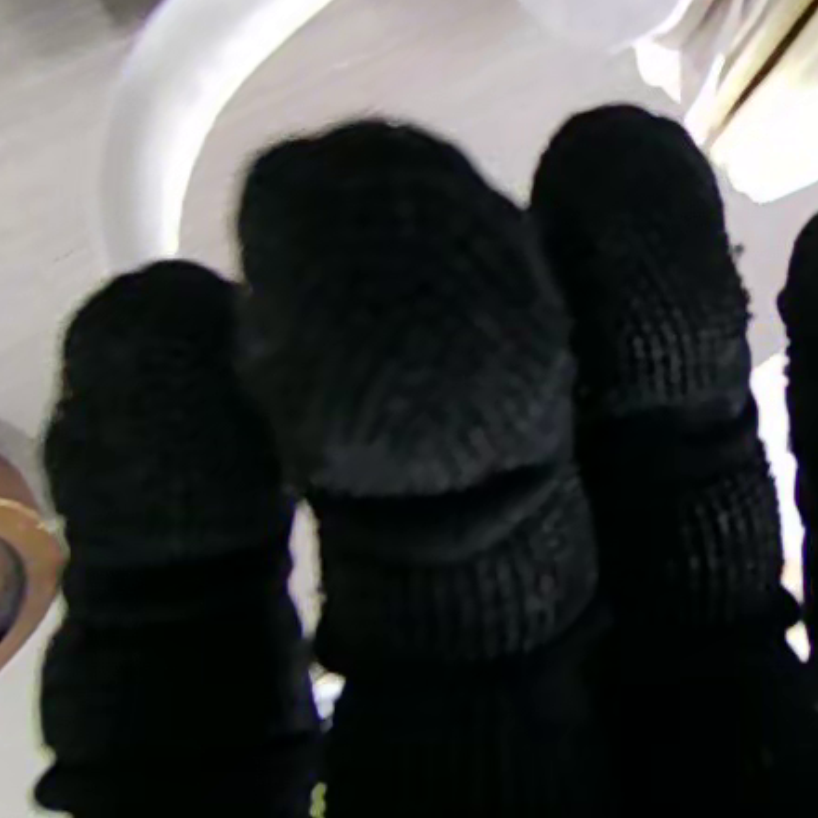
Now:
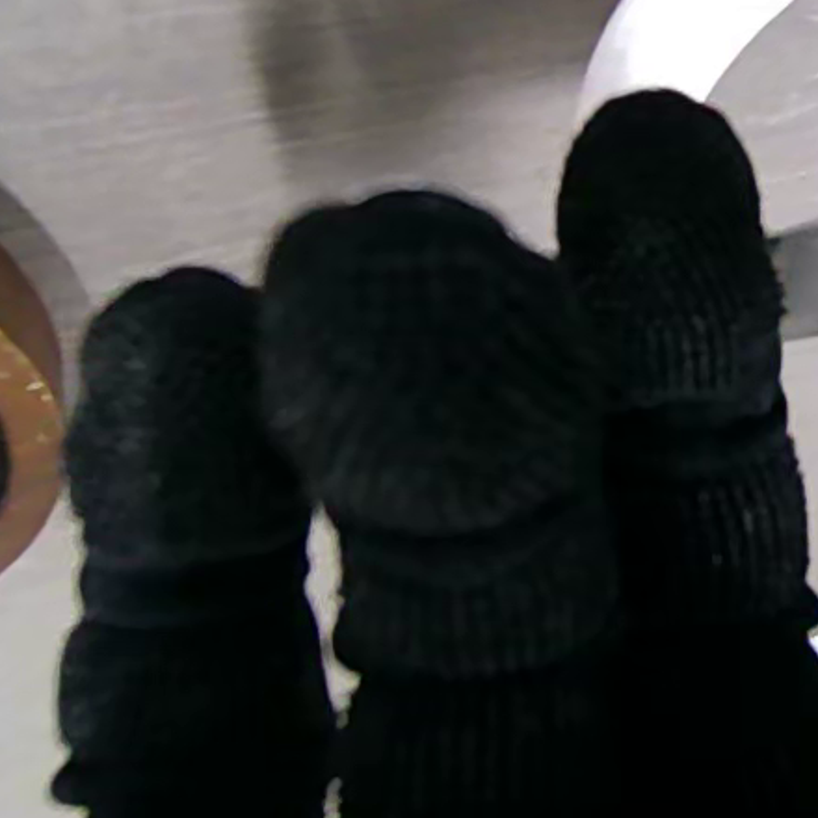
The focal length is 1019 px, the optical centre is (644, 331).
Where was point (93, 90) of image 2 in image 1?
[33, 337]
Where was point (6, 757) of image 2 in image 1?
[14, 767]
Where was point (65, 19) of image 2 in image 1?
[11, 309]
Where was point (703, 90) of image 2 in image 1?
hidden
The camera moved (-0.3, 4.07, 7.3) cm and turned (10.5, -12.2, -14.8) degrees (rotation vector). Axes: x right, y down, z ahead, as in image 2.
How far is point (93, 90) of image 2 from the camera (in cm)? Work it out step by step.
Same point in image 1: (33, 337)
Lens distortion: small
Without the rotation = (33, 337) rotated by (-10.5, 12.2, 14.8) degrees = (288, 398)
Disparity in y = 398 - 90 = 308 px
Pixels from centre = 398 - 331 = 67 px
Depth = (focal length * move down - pixels from centre * move ahead) / disparity = (1019 * 4.07 - 67 * 7.3) / 308 = (4147.33 - 489.1) / 308 = 3658.23 / 308 = 11.9 cm
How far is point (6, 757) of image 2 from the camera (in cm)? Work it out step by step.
Same point in image 1: (14, 767)
Lens distortion: small
Without the rotation = (14, 767) rotated by (-10.5, 12.2, 14.8) degrees = (138, 791)
Disparity in x = 138 - 6 = 132 px
Pixels from centre = 138 - 644 = -506 px
Depth = (focal length * move right - pixels from centre * move ahead) / disparity = (1019 * (-0.3) - (-506) * 7.3) / 132 = (-305.7 - (-3693.8)) / 132 = 3388.1 / 132 = 25.7 cm
